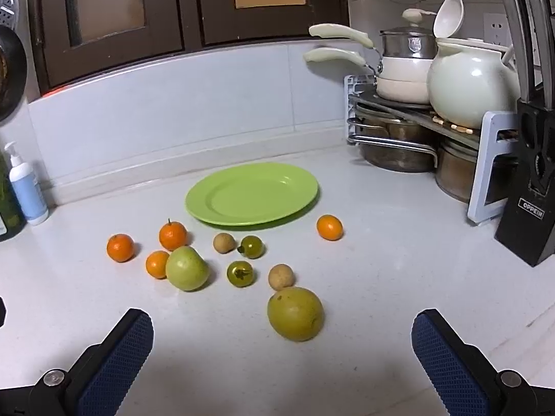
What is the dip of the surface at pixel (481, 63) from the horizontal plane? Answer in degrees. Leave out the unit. 73
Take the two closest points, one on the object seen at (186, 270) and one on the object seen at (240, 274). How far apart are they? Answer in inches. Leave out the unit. 1
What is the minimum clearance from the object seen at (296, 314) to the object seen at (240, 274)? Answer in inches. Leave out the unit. 3
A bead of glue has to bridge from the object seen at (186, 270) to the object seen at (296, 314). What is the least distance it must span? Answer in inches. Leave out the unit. 4
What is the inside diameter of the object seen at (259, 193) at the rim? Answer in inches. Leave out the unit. 7
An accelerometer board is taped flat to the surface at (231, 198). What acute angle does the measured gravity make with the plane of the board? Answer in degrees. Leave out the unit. 88
